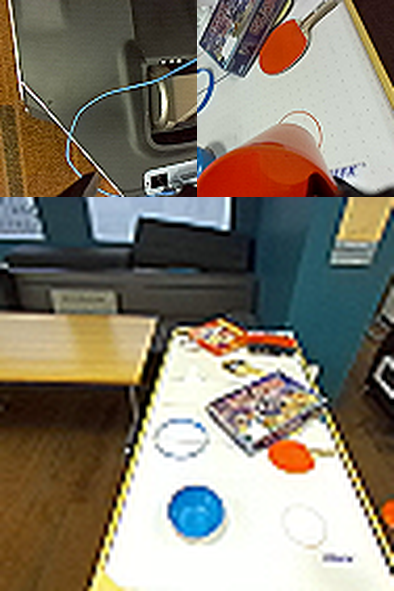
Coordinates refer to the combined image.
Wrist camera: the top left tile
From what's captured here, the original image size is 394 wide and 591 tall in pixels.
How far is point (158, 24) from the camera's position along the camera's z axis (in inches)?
16.60

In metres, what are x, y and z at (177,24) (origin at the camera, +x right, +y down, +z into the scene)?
(0.185, -0.176, 0.427)

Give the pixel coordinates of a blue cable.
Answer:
(107, 95)

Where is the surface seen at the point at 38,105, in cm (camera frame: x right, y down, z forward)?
(-11.3, 1.4, 38.7)

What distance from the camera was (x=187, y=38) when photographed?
0.425 m

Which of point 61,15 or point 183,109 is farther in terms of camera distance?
point 61,15

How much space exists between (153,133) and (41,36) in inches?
11.87

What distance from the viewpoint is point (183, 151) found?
15.78 inches

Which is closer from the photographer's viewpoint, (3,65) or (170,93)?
(170,93)

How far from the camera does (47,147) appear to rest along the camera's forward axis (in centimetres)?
69.0

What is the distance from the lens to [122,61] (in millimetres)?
378

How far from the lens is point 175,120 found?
292 mm

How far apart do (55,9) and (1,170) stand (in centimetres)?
57.2

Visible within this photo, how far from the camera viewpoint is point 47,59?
1.223ft

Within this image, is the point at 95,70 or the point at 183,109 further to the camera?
the point at 95,70

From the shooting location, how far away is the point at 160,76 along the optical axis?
0.314 m

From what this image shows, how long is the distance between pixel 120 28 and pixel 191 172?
0.354 meters
